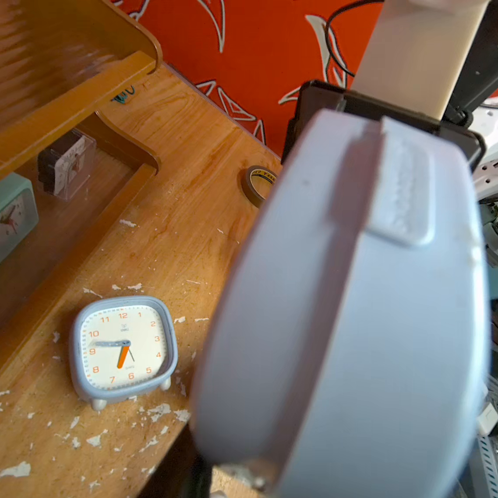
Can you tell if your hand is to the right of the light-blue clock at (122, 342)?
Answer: yes
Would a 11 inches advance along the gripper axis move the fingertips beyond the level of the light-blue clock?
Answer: yes
